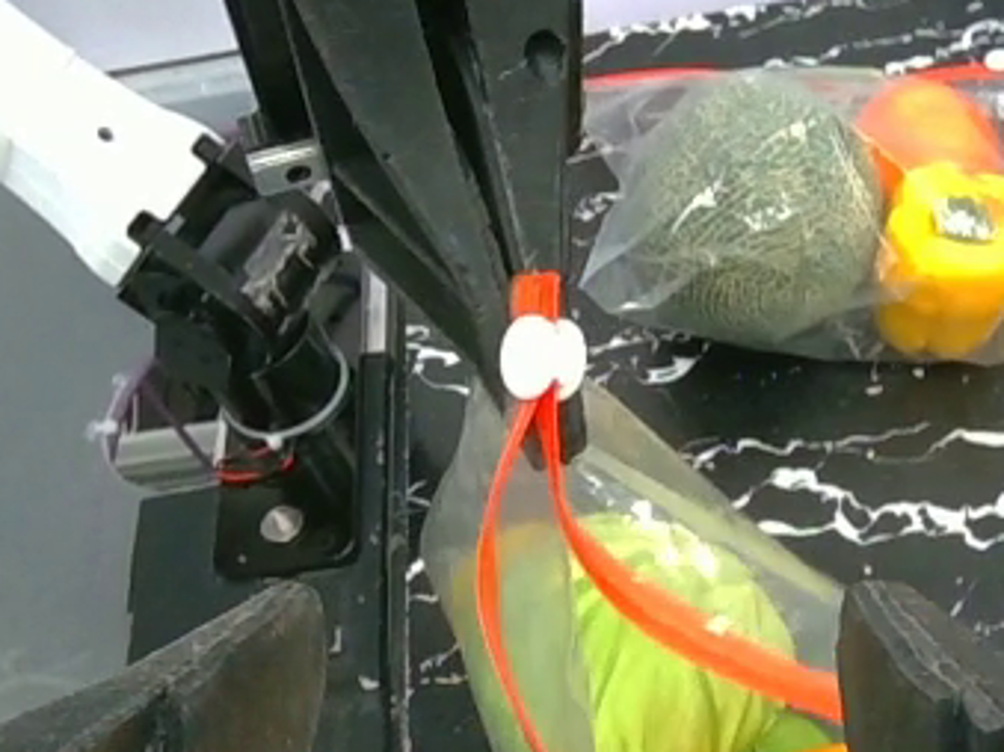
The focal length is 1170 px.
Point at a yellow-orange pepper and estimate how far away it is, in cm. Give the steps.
Pixel: (955, 259)
Edge pixels: (938, 358), (972, 171)
Size in pixels = √((972 - 938)² + (358 - 171)²) = 190 px
Actual size ≈ 8.5 cm
Distance = focal length · actual size / size in pixels = 1170 · 8.5 / 190 = 52.3 cm
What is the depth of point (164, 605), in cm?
54.6
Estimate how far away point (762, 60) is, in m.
0.707
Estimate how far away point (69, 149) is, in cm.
45.3
